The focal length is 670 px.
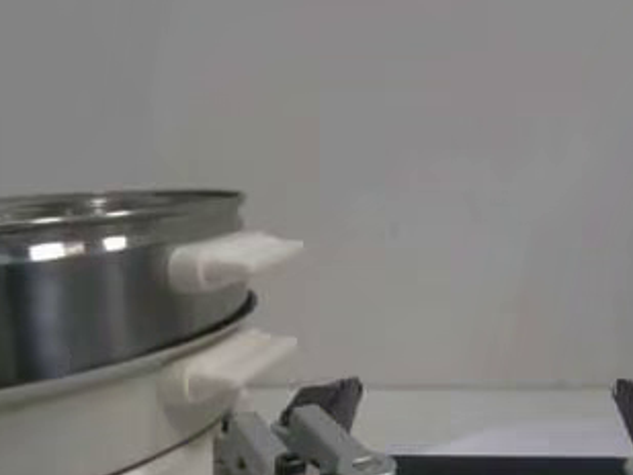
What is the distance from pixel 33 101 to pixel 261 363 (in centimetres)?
51.7

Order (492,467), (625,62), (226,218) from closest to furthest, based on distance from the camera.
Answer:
(492,467), (226,218), (625,62)

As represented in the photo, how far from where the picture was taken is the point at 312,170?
0.699 metres

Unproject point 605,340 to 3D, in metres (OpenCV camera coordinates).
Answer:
(0.285, 0.103, 0.624)

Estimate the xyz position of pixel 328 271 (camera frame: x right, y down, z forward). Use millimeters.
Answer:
(16, 35, 706)

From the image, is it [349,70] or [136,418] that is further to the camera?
[349,70]

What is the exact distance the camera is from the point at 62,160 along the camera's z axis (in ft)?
2.571

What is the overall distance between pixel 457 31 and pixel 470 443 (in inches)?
14.97

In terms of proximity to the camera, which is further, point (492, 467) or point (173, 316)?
point (173, 316)

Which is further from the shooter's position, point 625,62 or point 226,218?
point 625,62

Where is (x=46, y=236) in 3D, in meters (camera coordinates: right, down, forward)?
(-0.121, 0.000, 0.340)

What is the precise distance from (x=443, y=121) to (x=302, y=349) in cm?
27.9

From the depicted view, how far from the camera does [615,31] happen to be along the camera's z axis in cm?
58.1

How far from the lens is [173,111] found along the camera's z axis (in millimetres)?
738

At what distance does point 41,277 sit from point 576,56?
0.486 meters

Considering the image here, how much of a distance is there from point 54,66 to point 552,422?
2.034ft

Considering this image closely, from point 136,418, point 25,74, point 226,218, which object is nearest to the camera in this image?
point 136,418

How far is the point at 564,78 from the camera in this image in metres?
0.603

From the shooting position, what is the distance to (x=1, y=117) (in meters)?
0.799

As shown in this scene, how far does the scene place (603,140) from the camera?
59.9 cm

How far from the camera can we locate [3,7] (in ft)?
2.557

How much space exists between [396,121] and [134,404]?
398mm

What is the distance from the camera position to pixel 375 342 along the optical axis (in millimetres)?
699
